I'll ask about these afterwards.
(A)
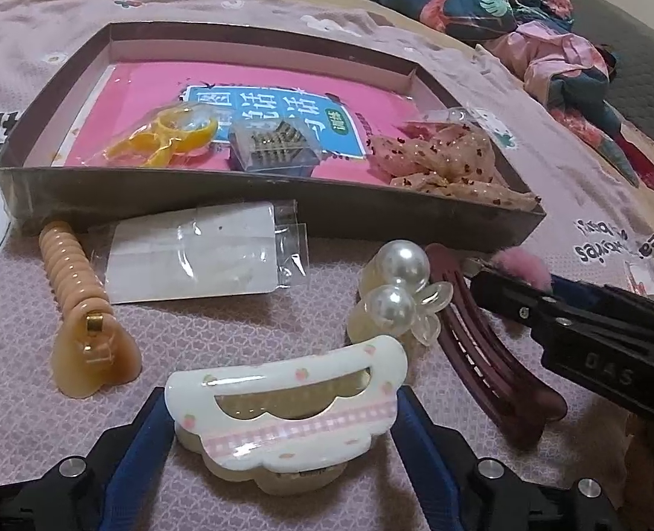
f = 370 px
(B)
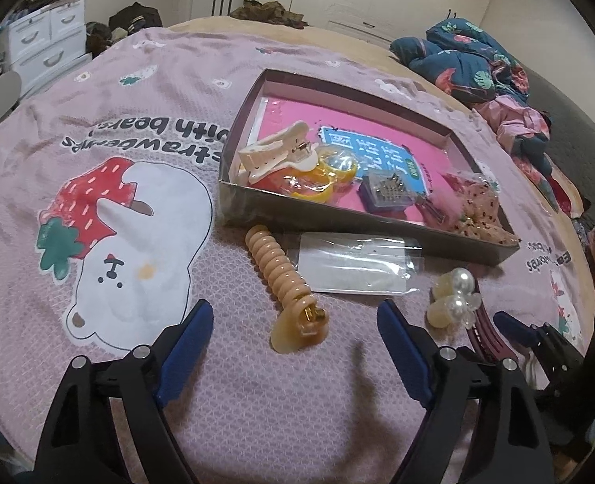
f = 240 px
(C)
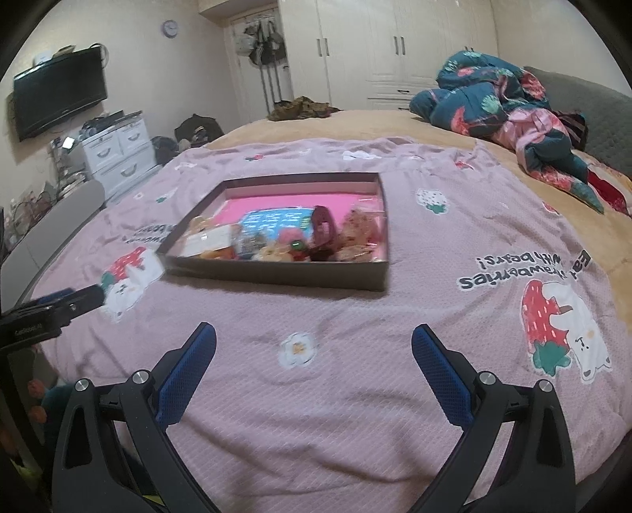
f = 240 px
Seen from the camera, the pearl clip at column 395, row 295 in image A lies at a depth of 5.4 inches.
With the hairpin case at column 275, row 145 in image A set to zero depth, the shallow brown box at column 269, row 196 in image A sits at -1.6 inches.
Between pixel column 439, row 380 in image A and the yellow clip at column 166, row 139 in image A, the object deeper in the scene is the yellow clip at column 166, row 139 in image A.
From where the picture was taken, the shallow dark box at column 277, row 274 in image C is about 10.2 inches away.
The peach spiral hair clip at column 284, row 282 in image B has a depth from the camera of 5.1 inches.
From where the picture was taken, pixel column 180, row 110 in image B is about 8.4 inches away.
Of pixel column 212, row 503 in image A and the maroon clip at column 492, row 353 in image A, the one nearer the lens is pixel column 212, row 503 in image A.
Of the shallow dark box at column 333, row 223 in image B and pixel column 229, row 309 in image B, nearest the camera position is pixel column 229, row 309 in image B.
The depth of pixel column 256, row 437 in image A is 3.6 inches.
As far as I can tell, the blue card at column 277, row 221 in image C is 14.4 inches from the camera.
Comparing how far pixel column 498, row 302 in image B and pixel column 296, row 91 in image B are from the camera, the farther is pixel column 296, row 91 in image B.
